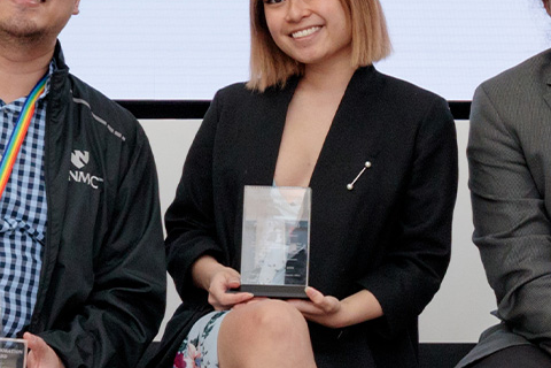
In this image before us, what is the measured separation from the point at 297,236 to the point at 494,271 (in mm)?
550

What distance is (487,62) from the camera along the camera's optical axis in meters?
3.28

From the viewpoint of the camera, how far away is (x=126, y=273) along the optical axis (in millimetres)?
2286

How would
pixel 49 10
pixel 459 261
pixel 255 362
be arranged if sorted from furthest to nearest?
pixel 459 261, pixel 49 10, pixel 255 362

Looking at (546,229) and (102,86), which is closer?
(546,229)

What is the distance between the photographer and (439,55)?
329 centimetres

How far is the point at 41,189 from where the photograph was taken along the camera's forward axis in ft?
7.45

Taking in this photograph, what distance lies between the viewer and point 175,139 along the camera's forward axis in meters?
3.26

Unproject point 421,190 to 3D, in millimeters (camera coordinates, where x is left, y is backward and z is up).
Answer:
(-340, -2394, -15)

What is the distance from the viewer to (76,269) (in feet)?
7.34

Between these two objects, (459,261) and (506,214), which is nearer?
(506,214)

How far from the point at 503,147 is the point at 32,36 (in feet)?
3.70

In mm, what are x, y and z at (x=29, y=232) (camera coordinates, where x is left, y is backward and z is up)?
(526, -2229, -104)

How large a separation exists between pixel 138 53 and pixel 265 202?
4.20 feet

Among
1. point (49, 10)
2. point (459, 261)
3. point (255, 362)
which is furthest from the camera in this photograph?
point (459, 261)

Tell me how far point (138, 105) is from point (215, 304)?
3.93 ft

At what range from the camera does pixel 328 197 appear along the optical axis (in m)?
2.36

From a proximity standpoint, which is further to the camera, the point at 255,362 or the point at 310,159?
the point at 310,159

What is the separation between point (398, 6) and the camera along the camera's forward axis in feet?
10.8

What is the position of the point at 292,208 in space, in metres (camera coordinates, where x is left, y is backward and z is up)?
(-0.04, -2.18, -0.05)

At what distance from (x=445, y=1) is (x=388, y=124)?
1.02 metres

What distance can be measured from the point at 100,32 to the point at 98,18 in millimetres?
45

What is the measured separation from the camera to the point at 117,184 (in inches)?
93.4
